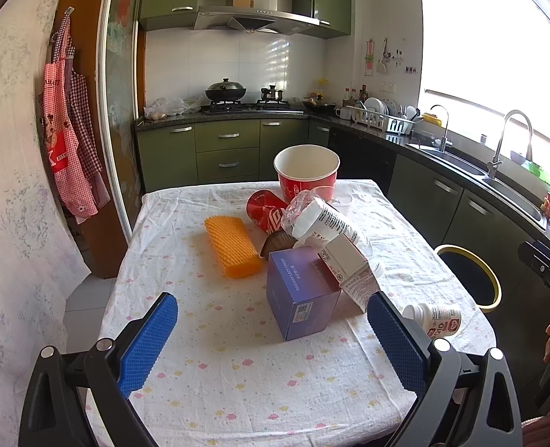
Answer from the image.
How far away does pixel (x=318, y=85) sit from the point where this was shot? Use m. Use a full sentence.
Along the camera's viewing axis, pixel (x=318, y=85) is 2.049 metres out.
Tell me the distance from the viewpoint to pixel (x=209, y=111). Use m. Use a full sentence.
The image puts pixel (x=209, y=111) at a depth of 1.552 metres.
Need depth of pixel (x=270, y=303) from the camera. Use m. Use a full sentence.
Pixel (x=270, y=303) appears at a camera distance of 0.285 metres.
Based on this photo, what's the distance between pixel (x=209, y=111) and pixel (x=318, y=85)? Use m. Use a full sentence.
The distance from pixel (x=209, y=111) to pixel (x=318, y=85) is 1.199 metres.
